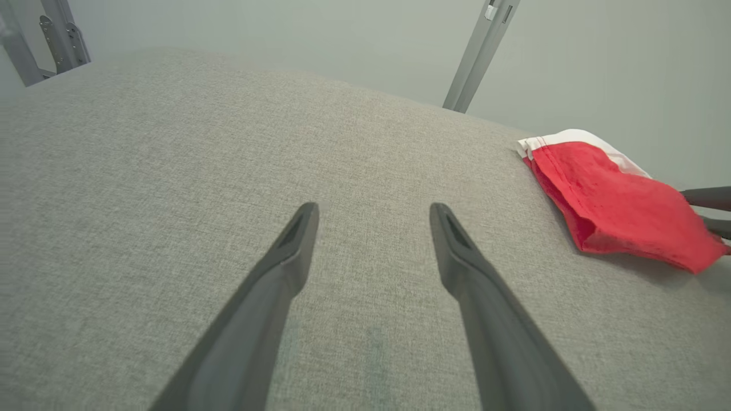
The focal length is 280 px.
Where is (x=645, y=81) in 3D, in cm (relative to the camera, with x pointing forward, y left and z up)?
(63.1, -67.4, 28.9)

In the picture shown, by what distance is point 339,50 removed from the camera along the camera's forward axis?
2.038 ft

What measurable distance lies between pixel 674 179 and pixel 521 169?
1057mm

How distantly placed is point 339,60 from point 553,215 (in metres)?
0.568

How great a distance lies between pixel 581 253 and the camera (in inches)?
8.60

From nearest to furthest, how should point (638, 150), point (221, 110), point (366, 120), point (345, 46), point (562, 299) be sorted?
point (562, 299)
point (221, 110)
point (366, 120)
point (345, 46)
point (638, 150)

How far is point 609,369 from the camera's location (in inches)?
6.20

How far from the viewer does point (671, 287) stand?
0.215 m

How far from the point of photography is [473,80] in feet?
2.148

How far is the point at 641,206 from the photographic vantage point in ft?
0.728

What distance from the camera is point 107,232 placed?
149 mm

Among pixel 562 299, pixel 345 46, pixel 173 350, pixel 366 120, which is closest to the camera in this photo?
pixel 173 350

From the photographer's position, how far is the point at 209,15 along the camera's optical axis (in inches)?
22.58

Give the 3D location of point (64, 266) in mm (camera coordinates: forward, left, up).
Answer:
(132, 154, -33)

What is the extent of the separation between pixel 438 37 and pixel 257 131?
20.51 inches

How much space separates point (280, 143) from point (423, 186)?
125 millimetres

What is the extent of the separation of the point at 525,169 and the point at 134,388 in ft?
1.130

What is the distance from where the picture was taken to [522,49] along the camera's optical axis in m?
0.601

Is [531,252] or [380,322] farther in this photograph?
[531,252]

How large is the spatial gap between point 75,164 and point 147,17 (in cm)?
62.9

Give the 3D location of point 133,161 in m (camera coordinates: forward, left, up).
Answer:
(0.186, 0.161, 0.027)

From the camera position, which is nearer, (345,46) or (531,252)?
(531,252)

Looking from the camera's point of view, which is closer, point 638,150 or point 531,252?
point 531,252
